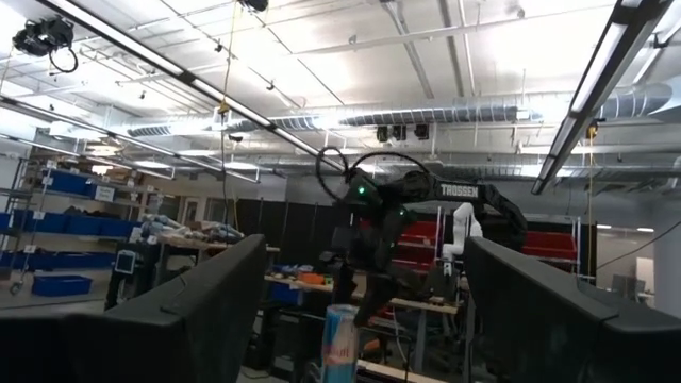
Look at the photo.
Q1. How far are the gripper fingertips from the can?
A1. 43.5cm

